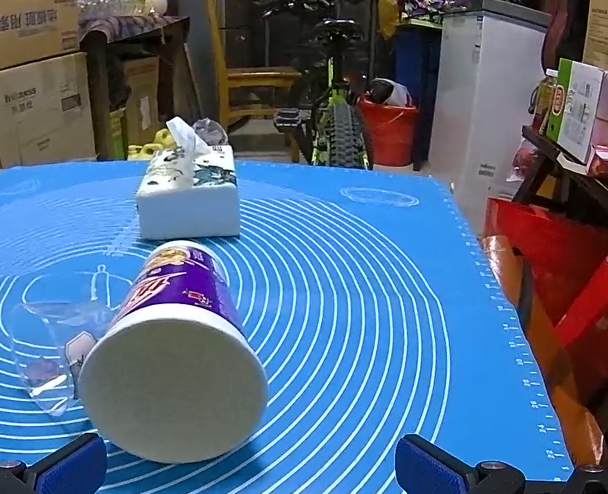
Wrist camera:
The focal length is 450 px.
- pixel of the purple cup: (174, 357)
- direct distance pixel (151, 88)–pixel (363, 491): 178.1 centimetres
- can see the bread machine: NO
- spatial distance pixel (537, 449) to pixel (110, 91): 148.6 centimetres
